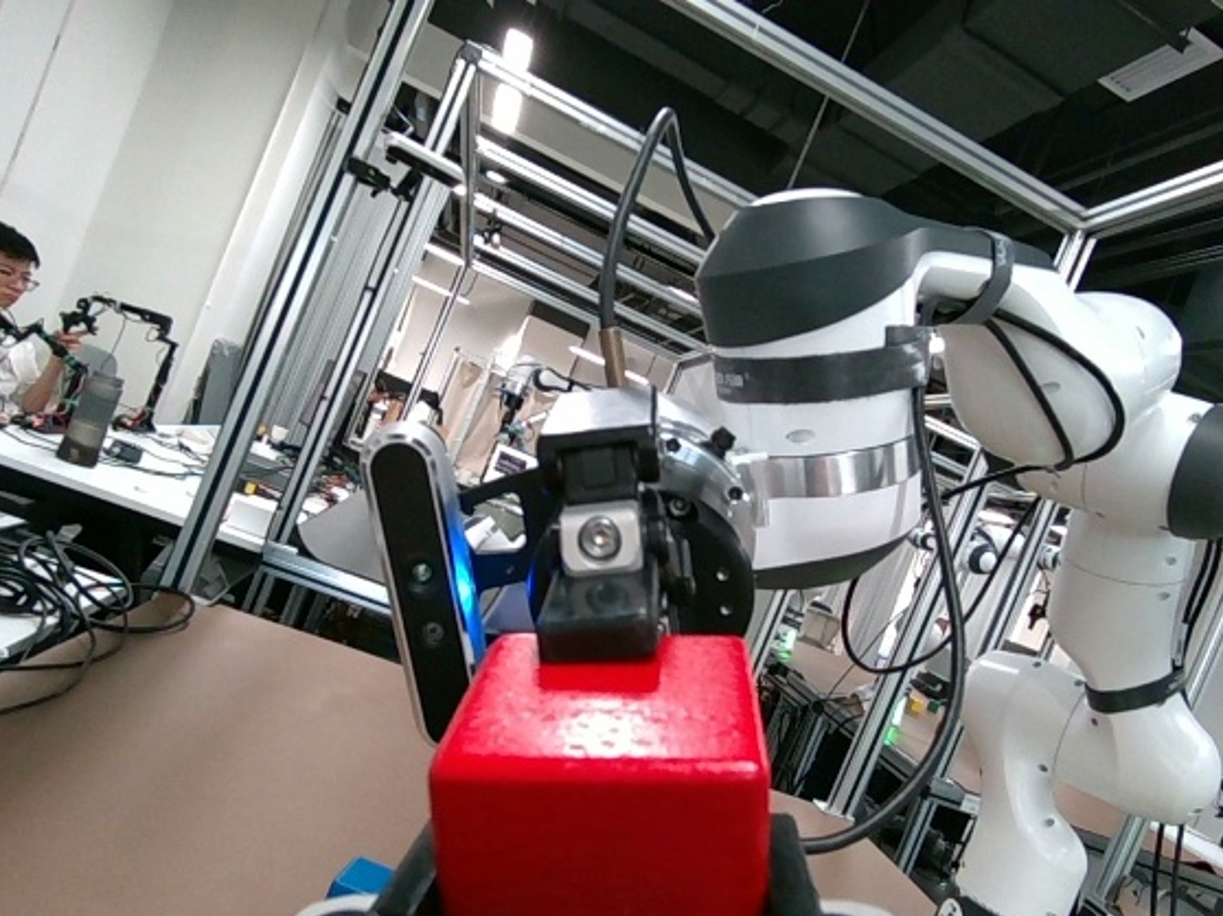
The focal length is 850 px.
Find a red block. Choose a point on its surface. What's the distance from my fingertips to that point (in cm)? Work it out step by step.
Where the fingertips would meet: at (611, 856), depth: about 16.4 cm
Red block: at (601, 789), depth: about 12.2 cm
Forward = object depth - fingertip depth = 12.2 - 16.4 = -4.2 cm
Right of the fingertips: about 0.1 cm
Down from the fingertips: about -2.6 cm
Straight-line distance = sqrt(forward^2 + right^2 + down^2) = sqrt((-4.2)^2 + 0.1^2 + (-2.6)^2) = 4.9 cm
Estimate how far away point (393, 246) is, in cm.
196.5
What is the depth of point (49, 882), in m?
0.57
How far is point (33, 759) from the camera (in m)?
0.71
